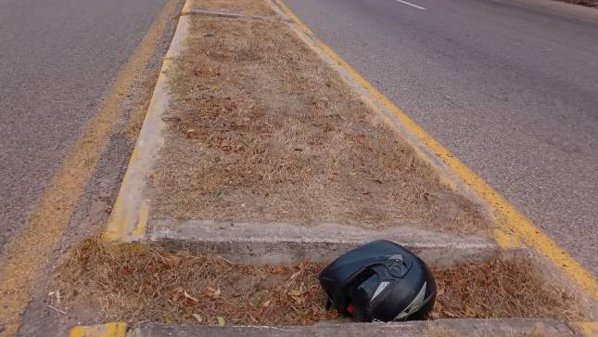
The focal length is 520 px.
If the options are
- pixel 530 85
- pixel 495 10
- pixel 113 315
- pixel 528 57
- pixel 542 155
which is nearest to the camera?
pixel 113 315

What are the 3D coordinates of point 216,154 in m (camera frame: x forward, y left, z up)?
(3.00, 0.48, 0.08)

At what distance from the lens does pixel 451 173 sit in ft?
10.2

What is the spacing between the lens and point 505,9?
12.7 metres

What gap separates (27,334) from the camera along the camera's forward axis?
1793 mm

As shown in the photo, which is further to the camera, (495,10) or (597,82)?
(495,10)

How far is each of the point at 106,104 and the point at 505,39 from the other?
6636mm

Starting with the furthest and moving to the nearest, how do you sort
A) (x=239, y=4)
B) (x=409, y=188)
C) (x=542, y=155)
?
1. (x=239, y=4)
2. (x=542, y=155)
3. (x=409, y=188)

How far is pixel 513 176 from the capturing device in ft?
10.9

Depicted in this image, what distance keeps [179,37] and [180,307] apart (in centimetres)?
450

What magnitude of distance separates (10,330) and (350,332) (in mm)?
1189

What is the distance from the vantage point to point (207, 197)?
8.28 ft

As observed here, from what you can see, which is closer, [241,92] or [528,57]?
[241,92]

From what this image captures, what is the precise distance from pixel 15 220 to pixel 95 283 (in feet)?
2.46

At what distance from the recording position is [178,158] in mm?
2914

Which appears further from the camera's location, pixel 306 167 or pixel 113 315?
pixel 306 167

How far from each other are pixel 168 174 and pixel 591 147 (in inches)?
122

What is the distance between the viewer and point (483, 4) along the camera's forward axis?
44.9 feet

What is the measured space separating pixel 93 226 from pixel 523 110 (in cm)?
383

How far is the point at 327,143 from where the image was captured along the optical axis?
3.31 m

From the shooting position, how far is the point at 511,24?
33.4 ft

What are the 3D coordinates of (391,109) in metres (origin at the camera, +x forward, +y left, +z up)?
(4.39, -0.77, 0.50)

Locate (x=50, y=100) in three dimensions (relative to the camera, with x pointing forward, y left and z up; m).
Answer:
(4.10, 1.98, 0.54)
